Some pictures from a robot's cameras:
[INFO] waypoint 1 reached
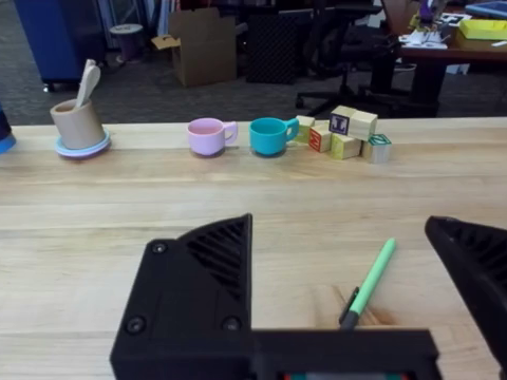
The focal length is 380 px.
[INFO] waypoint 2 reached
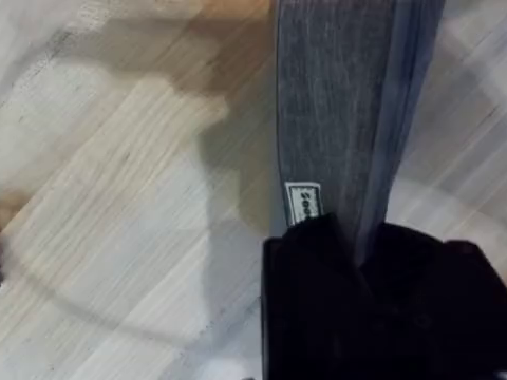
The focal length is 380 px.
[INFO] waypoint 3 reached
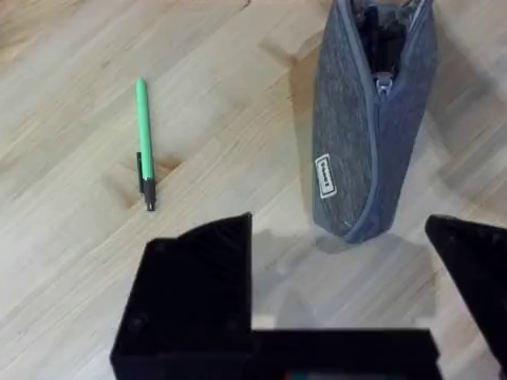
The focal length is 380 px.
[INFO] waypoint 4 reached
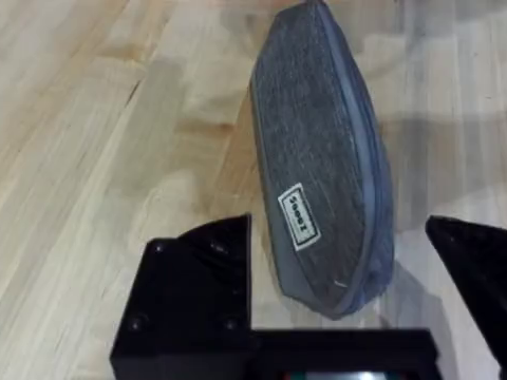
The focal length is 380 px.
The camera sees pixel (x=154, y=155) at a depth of 29.5 cm.
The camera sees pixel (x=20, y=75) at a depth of 32.3 cm.
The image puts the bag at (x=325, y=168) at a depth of 21.8 cm.
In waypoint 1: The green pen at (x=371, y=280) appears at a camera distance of 36.5 cm.
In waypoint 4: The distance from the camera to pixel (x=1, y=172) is 27.7 cm.
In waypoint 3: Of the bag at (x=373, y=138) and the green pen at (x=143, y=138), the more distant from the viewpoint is the green pen.
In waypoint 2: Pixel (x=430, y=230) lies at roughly 27.8 cm from the camera.
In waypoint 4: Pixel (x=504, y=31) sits 40.9 cm from the camera.
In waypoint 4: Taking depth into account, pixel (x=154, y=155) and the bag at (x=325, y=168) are 14.0 cm apart.
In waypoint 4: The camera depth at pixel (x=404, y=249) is 27.3 cm.
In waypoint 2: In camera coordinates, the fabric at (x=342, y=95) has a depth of 17.0 cm.
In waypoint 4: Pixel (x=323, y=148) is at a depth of 21.9 cm.
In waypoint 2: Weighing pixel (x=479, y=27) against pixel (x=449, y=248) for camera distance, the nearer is pixel (x=449, y=248).
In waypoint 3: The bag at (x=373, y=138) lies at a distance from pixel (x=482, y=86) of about 18.4 cm.
